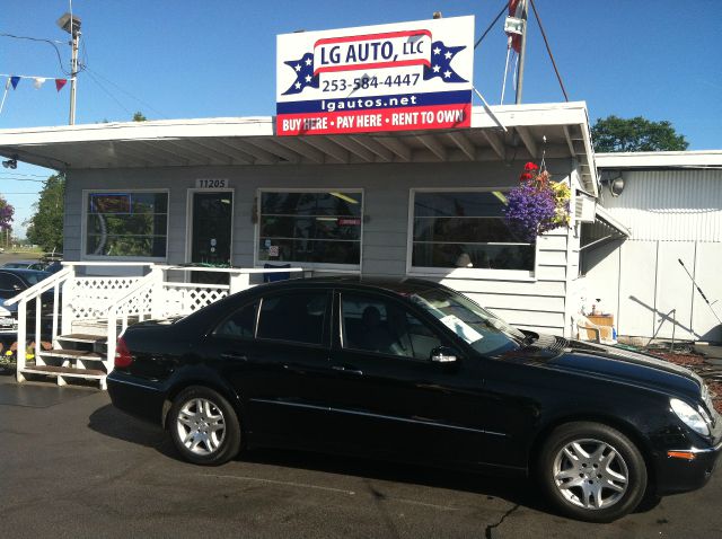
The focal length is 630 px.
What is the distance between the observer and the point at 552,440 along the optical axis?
160 inches

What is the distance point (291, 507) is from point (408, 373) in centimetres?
121

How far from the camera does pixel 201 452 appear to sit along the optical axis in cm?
504

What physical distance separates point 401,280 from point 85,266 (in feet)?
28.4

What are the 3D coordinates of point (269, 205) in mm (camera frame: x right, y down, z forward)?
(-1586, -1099, 10812)

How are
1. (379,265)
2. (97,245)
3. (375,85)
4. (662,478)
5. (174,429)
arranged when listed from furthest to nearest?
(97,245)
(379,265)
(375,85)
(174,429)
(662,478)

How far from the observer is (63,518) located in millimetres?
4047

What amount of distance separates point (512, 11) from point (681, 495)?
7.63m

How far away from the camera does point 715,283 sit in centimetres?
1312

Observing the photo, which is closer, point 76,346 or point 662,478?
point 662,478

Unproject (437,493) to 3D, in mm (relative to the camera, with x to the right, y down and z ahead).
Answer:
(551, 1620, 4535)

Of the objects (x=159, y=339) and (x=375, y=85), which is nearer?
(x=159, y=339)

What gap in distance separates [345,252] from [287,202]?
4.48ft

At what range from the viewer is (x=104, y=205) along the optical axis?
1195cm

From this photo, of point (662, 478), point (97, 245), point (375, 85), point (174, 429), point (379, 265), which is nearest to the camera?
point (662, 478)

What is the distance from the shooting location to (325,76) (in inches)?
310

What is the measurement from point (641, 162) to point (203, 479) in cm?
1228

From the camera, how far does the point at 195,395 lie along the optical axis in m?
5.03

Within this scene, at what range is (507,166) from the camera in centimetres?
922

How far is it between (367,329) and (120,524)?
2.09 meters

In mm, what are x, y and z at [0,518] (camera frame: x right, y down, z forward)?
(-2320, 1601, 4035)

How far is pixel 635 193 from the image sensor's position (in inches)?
562

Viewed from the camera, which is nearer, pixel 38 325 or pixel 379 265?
pixel 38 325
